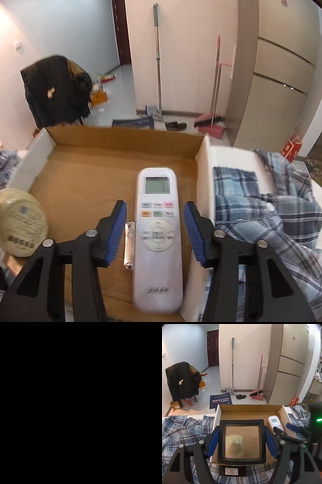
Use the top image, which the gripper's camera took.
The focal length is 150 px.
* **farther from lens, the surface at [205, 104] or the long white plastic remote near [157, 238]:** The surface at [205, 104].
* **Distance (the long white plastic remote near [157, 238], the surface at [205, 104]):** 151 centimeters.
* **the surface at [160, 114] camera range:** 151 centimeters.
